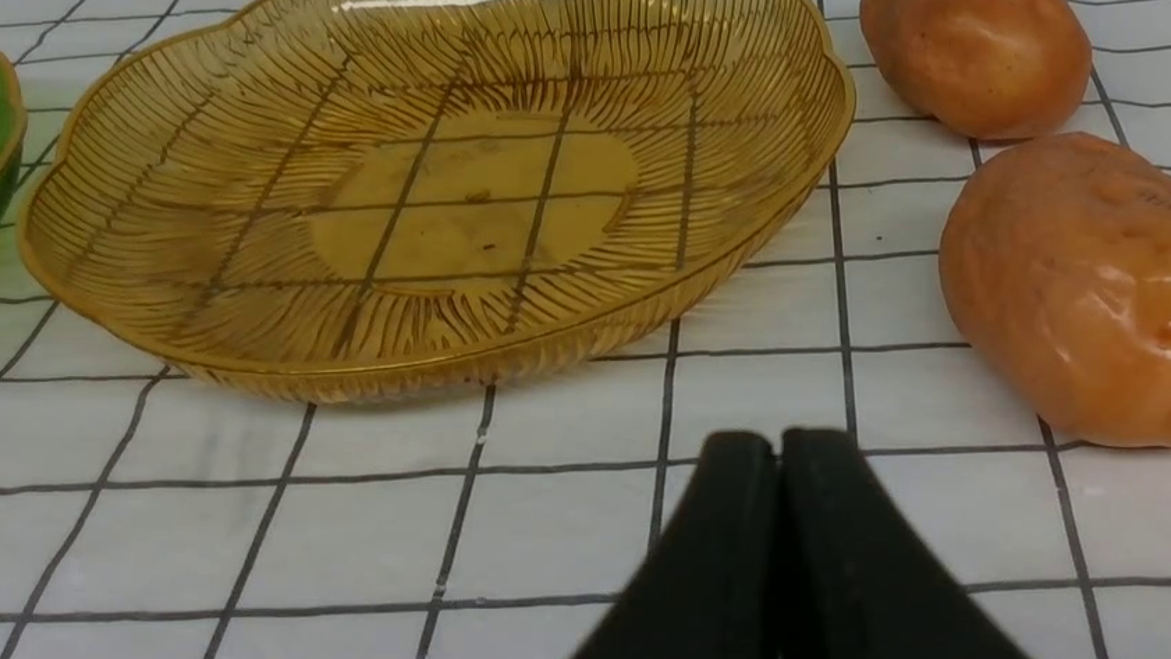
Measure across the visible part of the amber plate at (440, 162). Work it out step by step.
True size ~ 24.2 cm
Edge pixels: (19, 227), (853, 113)
Size in the image = sqrt((853 - 19)**2 + (227 - 113)**2) = 842 px
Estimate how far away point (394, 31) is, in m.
0.489
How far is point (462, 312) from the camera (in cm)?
37.4
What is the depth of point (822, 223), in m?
0.397
